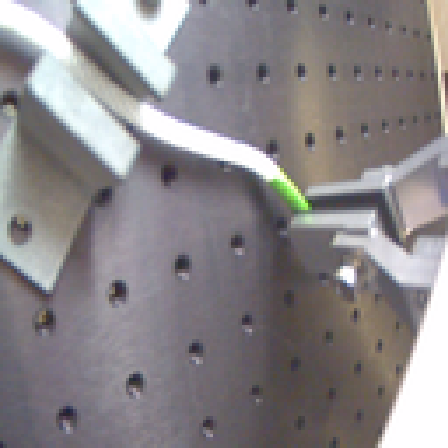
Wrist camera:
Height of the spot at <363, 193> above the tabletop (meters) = 0.044
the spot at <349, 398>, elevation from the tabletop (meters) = 0.000
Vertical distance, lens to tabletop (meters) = 0.113
